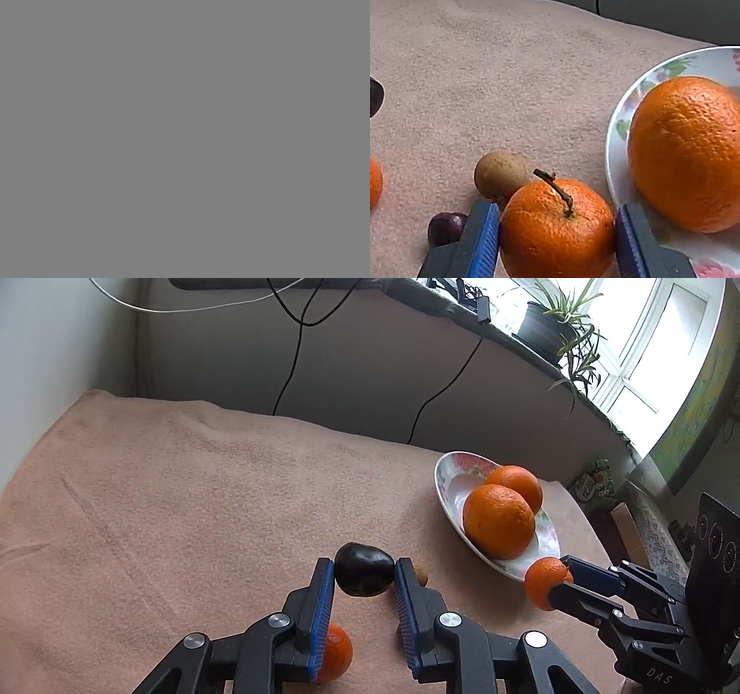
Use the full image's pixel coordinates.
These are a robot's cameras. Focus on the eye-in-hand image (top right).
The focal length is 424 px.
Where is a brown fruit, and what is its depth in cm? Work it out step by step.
Location: (499, 173)
Opposite edges: (480, 194), (520, 154)
Span in pixels = sqrt((520 - 480)^2 + (194 - 154)^2) = 57 px
True span: about 3.1 cm
Distance from the camera = focal length * true span / span in pixels = 424 * 3.1 / 57 = 23.1 cm
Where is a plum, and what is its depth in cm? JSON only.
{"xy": [445, 226], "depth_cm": 19.7}
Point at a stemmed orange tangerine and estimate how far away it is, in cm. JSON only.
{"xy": [557, 240], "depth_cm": 11.1}
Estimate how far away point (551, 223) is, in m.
0.114
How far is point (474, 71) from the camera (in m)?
0.315
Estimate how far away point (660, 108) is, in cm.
17.0
